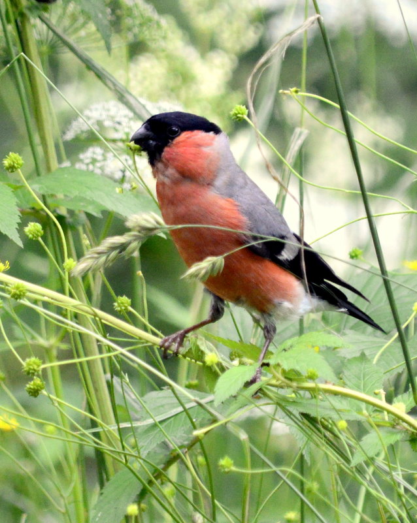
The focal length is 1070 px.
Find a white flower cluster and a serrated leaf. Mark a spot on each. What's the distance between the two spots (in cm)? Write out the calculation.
White flower cluster: at (104, 121), depth ≈ 55.0 cm
Serrated leaf: at (93, 190), depth ≈ 46.3 cm
Gap across the image ≈ 4.2 cm
Depth gap = 55.0 - 46.3 = 8.7 cm
Straight-line distance = sqrt(gap across the image^2 + depth gap^2) = sqrt(4.2^2 + 8.7^2) = 9.7 cm
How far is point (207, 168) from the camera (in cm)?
55.8
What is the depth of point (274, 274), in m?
0.555
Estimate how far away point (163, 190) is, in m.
0.542
